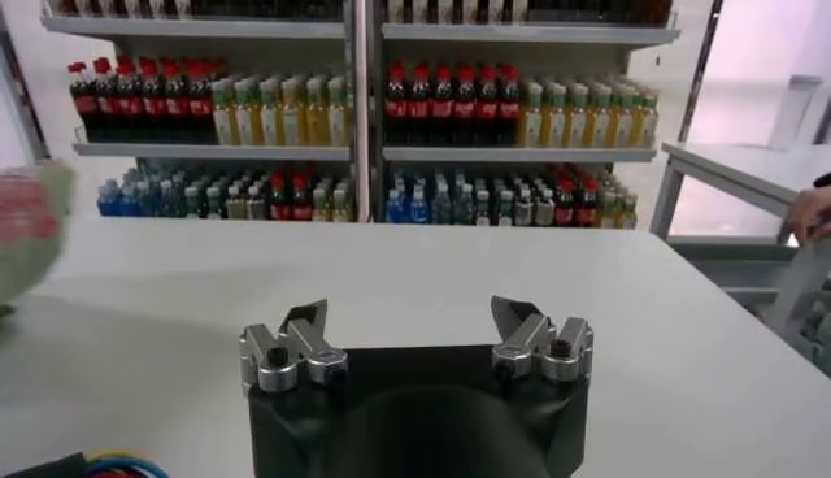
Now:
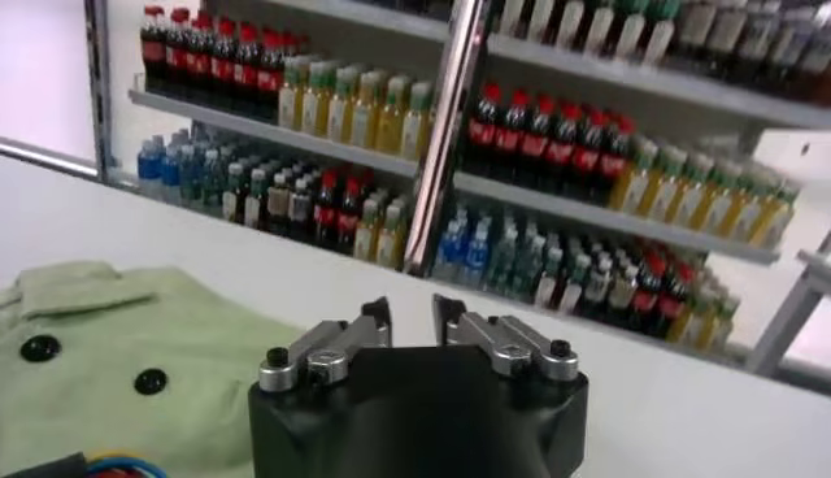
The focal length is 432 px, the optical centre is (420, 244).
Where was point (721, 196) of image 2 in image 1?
[601, 115]
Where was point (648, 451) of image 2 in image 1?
[499, 271]
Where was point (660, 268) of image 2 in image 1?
[569, 185]
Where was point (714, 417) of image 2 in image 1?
[547, 250]
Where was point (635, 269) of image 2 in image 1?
[550, 191]
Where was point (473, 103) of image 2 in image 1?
[384, 85]
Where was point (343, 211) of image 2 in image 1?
[296, 204]
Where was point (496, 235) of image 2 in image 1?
[431, 192]
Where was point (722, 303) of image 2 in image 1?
[624, 201]
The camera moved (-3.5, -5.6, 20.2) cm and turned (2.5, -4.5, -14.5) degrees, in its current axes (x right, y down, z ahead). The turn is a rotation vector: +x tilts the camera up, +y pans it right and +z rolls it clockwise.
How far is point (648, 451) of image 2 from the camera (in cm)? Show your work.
In image 1: (499, 271)
Lens distortion: small
Corrected for the turn = (499, 271) rotated by (-2.5, 4.5, 14.5) degrees = (523, 314)
Disparity in y = 314 - 451 = -137 px
Pixels from centre = 314 - 244 = 70 px
Depth = (focal length * move down - pixels from centre * move ahead) / disparity = (432 * (-5.6) - 70 * 20.2) / (-137) = (-2419.2 - 1414) / (-137) = -3833.2 / (-137) = 28.0 cm
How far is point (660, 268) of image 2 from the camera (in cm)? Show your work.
In image 1: (569, 185)
Lens distortion: small
Corrected for the turn = (569, 185) rotated by (-2.5, 4.5, 14.5) degrees = (615, 247)
Disparity in x = 615 - 660 = -45 px
Pixels from centre = 615 - 420 = 195 px
Depth = (focal length * move right - pixels from centre * move ahead) / disparity = (432 * (-3.5) - 195 * 20.2) / (-45) = (-1512 - 3939) / (-45) = -5451 / (-45) = 121.1 cm
